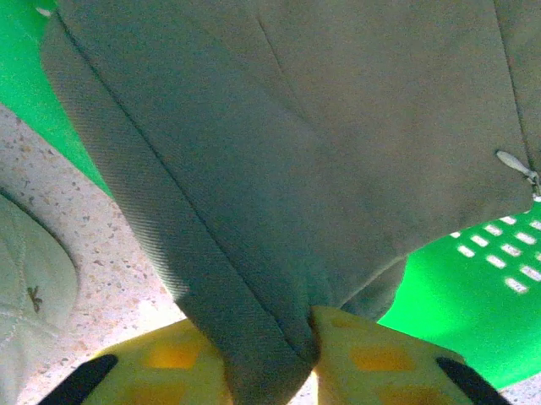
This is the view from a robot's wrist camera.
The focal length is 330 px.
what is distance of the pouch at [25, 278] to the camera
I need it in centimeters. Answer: 15.1 cm
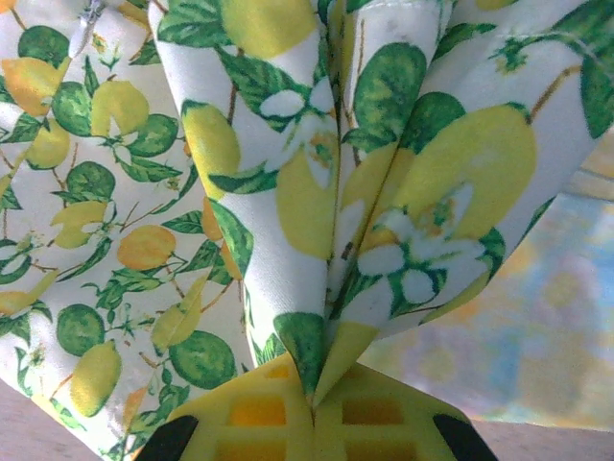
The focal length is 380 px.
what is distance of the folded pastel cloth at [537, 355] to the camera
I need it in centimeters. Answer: 22.7 cm
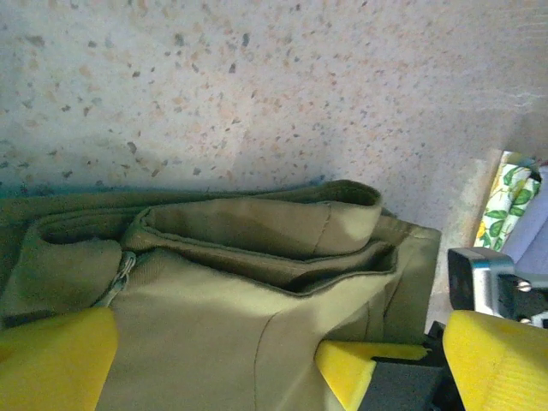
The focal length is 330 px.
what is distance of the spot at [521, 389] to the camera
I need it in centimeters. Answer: 6.5 cm
